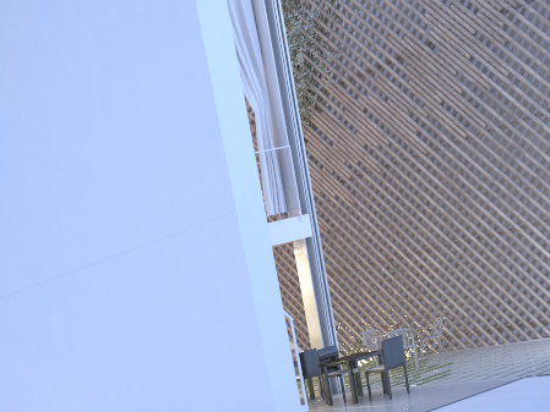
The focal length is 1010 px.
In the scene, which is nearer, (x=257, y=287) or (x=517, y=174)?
(x=257, y=287)

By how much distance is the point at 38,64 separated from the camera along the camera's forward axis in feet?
25.1

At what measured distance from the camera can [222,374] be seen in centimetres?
643

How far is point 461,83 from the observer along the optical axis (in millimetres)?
9856

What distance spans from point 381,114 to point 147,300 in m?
4.08

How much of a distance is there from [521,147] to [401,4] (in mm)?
1698

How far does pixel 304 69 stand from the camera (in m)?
11.1

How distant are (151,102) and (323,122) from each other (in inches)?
178

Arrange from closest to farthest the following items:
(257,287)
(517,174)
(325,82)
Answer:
(257,287) < (517,174) < (325,82)

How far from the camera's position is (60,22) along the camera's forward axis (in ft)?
24.0

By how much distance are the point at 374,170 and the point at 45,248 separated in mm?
3653

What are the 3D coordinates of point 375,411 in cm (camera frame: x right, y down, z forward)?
(72, 129, 724)

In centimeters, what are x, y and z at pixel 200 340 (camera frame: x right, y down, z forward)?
(-44, 74, 657)

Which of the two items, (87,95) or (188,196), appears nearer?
(188,196)

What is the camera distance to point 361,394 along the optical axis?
26.8ft

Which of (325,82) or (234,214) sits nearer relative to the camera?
(234,214)

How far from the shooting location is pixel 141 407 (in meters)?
7.30

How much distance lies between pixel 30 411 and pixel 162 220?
3.01 meters

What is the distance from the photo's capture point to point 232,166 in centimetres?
613

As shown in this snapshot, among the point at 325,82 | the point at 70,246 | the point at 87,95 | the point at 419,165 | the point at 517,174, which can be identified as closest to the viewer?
the point at 87,95

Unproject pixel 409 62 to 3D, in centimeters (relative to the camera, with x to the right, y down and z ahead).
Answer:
(111, -107, 1022)

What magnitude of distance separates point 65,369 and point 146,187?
2.02m

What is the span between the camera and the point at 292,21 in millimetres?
11044
